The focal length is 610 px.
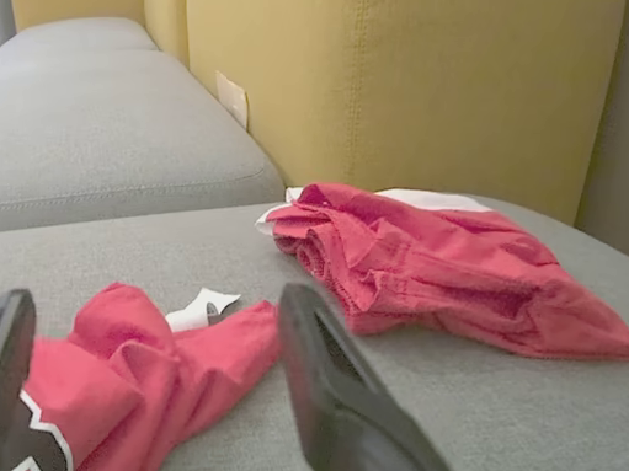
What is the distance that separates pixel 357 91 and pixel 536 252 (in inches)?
12.82

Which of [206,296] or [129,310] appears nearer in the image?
[129,310]

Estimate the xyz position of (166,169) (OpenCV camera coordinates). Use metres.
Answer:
(-0.173, -0.081, 0.709)

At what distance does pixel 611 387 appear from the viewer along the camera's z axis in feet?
1.075

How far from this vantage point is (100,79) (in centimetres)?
112.2

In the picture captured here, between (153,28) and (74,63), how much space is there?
37.39 inches

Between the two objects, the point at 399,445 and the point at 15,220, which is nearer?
the point at 399,445

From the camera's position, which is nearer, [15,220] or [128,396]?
[128,396]

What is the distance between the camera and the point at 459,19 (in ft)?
2.124

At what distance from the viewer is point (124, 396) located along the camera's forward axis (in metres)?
0.218

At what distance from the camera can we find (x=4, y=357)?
82mm

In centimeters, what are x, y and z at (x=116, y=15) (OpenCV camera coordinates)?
(-89.3, -102.1, 268.5)

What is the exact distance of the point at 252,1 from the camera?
3.083ft

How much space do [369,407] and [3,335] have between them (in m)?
0.055

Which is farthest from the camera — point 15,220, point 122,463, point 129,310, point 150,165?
point 150,165

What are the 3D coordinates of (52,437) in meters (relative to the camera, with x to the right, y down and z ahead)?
(-0.086, 0.068, 0.187)

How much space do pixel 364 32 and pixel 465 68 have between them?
0.108 metres

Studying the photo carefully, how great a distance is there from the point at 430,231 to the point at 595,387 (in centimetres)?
10.7

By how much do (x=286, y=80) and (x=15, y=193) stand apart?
0.370 meters

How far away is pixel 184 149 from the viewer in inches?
29.50

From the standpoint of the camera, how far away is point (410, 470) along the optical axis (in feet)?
0.246

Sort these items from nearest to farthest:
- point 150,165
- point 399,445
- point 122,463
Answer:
1. point 399,445
2. point 122,463
3. point 150,165

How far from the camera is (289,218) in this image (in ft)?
1.277
